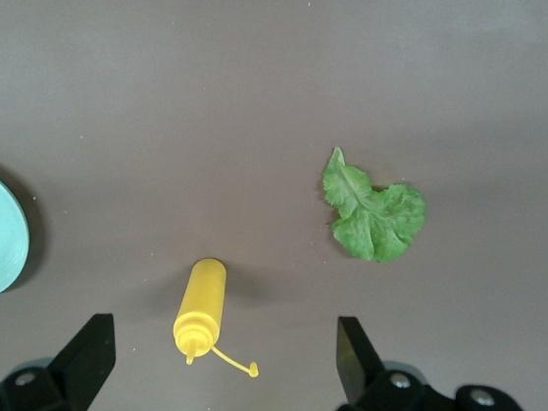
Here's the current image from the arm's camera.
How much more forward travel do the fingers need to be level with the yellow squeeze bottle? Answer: 8.1 inches
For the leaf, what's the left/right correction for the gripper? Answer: right: 6.8 inches
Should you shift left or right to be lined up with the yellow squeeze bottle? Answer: left
